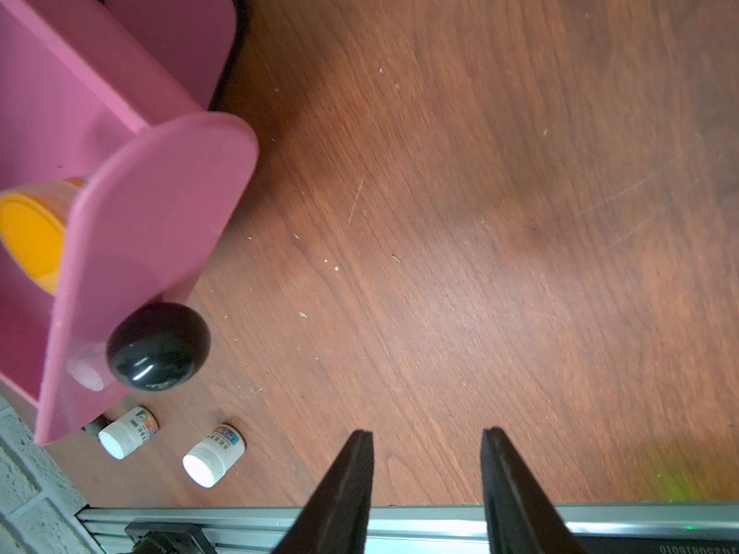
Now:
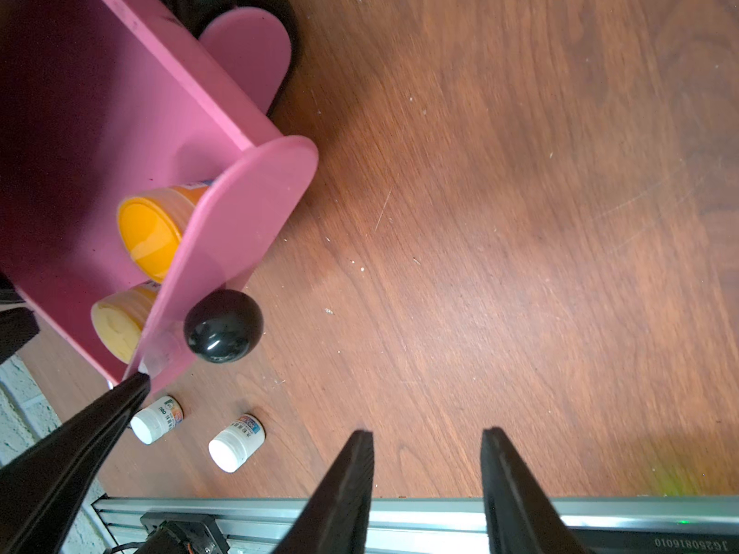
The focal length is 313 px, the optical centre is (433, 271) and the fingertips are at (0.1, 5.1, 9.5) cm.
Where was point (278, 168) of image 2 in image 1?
[195, 154]
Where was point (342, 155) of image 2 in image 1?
[305, 139]
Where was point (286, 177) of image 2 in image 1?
[212, 165]
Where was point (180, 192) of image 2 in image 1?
[78, 186]
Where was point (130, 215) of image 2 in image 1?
[9, 217]
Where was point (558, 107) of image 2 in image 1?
[552, 74]
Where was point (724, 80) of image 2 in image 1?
out of view
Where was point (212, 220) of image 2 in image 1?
[102, 223]
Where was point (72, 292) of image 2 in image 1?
out of view
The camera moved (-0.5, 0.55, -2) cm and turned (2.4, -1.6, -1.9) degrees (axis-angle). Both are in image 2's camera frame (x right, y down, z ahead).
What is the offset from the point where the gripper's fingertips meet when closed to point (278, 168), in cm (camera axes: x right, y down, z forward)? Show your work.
In image 1: (195, 154)
Lens distortion: small
Without the rotation = (195, 154) rotated by (-2.4, 1.6, 1.9) degrees = (216, 164)
Parallax in x = 216 - 278 = -62 px
Pixels from centre = 216 - 433 = -217 px
Depth = (focal length * move right - pixels from centre * move ahead) / parallax = (313 * (-0.5) - (-217) * (-2)) / (-62) = (-156.5 - 434) / (-62) = -590.5 / (-62) = 9.5 cm
Right of the camera ~ -4.7 cm
Down from the camera ~ -2.9 cm
From the fingertips = (right, down, depth) - fingertips = (-4.7, -2.9, 9.5) - (0.1, 5.1, 9.5) = (-4.8, -8.0, 0.0) cm
Between the fingers? no
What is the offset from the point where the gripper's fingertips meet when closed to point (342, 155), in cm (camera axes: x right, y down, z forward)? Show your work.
In image 1: (305, 139)
Lens distortion: small
Without the rotation = (305, 139) rotated by (-2.4, 1.6, 1.9) degrees = (321, 152)
Parallax in x = 321 - 342 = -21 px
Pixels from centre = 321 - 433 = -112 px
Depth = (focal length * move right - pixels from centre * move ahead) / parallax = (313 * (-0.5) - (-112) * (-2)) / (-21) = (-156.5 - 224) / (-21) = -380.5 / (-21) = 18.1 cm
Right of the camera ~ -5.3 cm
Down from the camera ~ -6.3 cm
From the fingertips = (right, down, depth) - fingertips = (-5.3, -6.3, 18.1) - (0.1, 5.1, 9.5) = (-5.4, -11.4, 8.6) cm
Between the fingers? no
